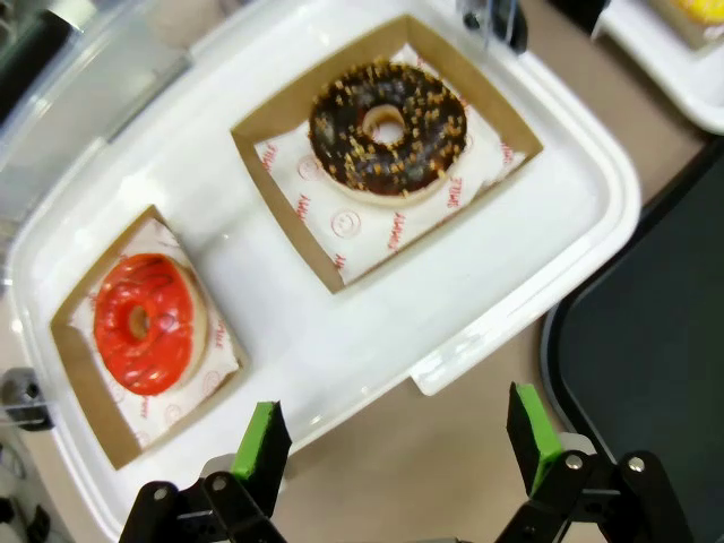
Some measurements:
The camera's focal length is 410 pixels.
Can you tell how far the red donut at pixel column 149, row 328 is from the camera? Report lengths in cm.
23.2
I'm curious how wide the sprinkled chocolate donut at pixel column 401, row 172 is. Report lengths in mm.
90
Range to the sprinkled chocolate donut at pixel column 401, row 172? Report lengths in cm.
21.5
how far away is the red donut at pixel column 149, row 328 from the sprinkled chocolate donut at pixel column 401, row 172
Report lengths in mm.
178
